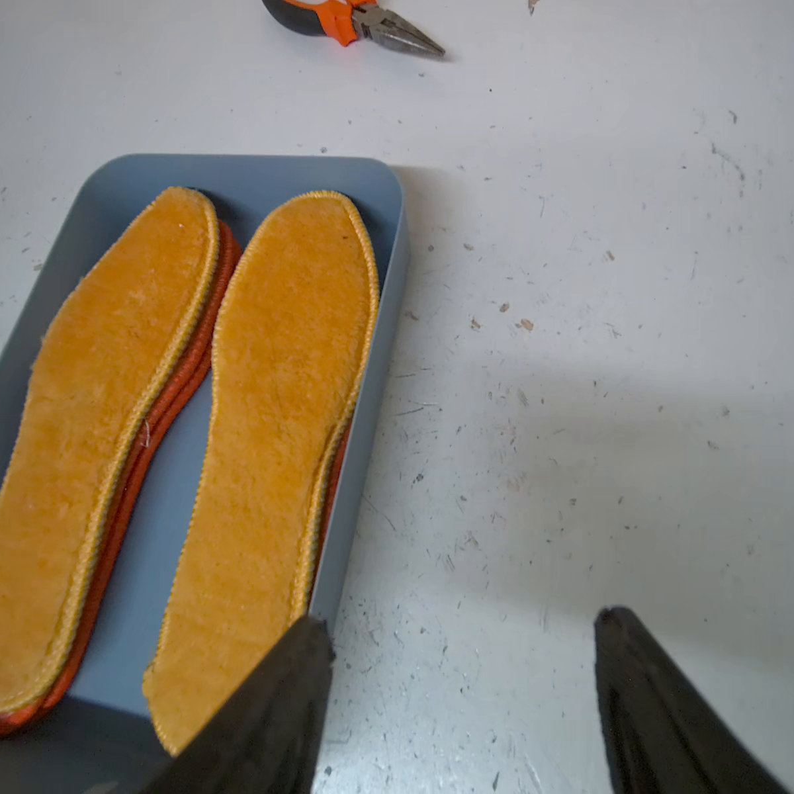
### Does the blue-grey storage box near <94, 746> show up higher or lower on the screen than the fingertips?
lower

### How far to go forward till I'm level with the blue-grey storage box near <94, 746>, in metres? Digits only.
0.043

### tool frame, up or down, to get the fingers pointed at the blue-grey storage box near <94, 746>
down

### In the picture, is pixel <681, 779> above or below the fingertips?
below

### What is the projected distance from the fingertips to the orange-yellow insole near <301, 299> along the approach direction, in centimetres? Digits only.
14.5

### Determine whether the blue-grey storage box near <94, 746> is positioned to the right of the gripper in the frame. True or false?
false

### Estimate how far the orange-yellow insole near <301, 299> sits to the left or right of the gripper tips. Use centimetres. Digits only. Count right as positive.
-7.5

